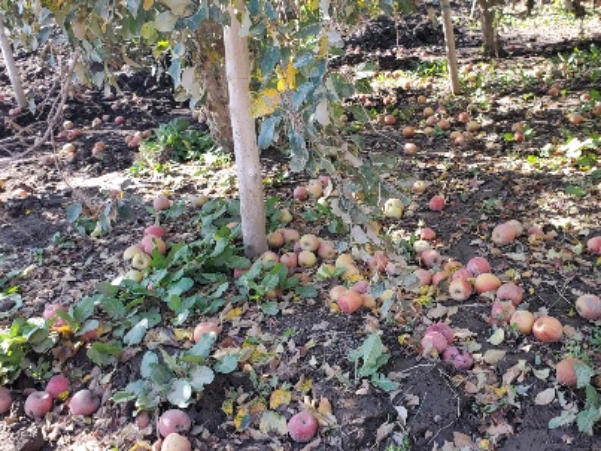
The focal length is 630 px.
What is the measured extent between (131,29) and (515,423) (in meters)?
2.01

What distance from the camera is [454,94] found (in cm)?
619

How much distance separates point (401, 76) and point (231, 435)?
5.56 meters

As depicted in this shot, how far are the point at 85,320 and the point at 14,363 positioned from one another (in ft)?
1.17

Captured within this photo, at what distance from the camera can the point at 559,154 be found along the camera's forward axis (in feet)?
14.8

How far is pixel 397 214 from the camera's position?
3.84 m

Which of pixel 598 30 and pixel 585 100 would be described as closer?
pixel 585 100

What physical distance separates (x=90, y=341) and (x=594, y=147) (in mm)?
3637

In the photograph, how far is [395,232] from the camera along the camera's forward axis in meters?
3.70

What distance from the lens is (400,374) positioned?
2530 mm

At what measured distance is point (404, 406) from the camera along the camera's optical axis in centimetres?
240

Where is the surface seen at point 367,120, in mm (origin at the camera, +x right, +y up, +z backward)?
(229, 357, -2125)

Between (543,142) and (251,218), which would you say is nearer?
(251,218)

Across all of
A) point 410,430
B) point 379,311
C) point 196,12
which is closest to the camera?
point 196,12

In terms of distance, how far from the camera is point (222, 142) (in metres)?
5.12

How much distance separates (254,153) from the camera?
3.17 meters

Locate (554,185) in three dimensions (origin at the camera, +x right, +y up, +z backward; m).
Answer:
(1.70, 0.27, -4.08)

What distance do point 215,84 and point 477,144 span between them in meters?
2.11

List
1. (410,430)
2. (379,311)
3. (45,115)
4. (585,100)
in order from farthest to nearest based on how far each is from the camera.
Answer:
(45,115), (585,100), (379,311), (410,430)

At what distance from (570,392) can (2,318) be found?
2.67 m

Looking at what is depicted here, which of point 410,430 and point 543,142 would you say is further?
point 543,142

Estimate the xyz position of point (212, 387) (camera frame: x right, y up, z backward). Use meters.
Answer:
(-0.35, -0.66, -2.59)

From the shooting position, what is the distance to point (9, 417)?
2715mm
